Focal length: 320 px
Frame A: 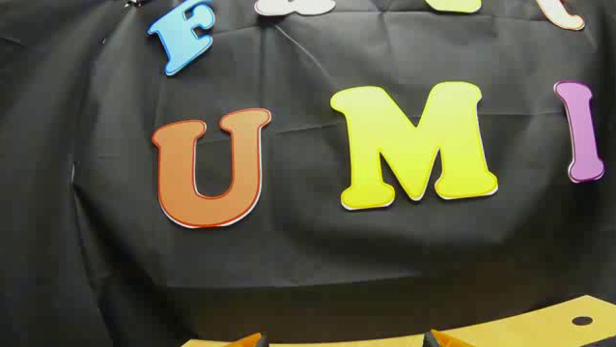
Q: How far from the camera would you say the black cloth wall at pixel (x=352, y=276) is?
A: ~574 mm.
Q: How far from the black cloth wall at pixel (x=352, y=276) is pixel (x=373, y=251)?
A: ~71 mm.
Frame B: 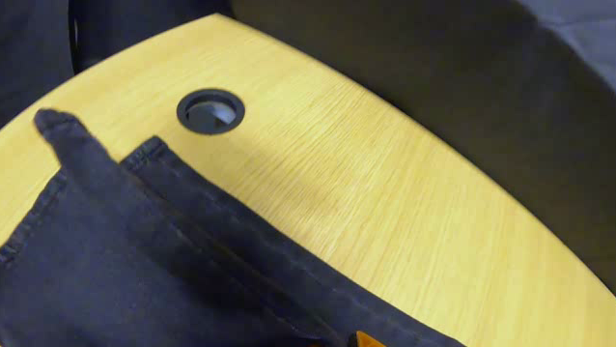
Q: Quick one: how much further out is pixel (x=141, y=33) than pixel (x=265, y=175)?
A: ~153 mm.
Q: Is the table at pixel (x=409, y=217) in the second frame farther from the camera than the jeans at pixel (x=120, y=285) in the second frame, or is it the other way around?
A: The table.
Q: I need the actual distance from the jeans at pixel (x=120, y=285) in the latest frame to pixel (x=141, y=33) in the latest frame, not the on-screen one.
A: ~392 mm.
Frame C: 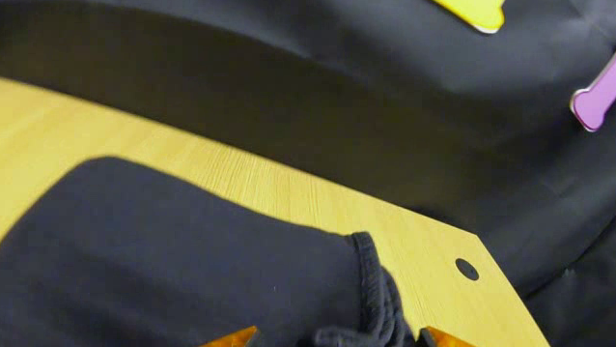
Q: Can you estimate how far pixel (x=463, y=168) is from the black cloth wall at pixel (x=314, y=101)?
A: ~247 mm.
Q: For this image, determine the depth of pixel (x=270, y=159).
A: ~411 mm.
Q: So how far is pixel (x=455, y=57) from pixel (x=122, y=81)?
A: ~405 mm.
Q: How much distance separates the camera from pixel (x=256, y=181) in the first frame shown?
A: ~640 mm.
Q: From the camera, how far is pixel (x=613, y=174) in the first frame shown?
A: ~473 mm.
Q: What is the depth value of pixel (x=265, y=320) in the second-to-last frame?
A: ~138 mm.
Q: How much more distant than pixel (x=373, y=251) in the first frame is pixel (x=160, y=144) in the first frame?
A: ~118 mm.
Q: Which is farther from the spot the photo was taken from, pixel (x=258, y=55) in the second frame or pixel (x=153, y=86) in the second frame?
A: Pixel (x=258, y=55) in the second frame.
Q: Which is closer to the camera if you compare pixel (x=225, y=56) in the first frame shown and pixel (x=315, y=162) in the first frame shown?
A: Pixel (x=315, y=162) in the first frame shown.
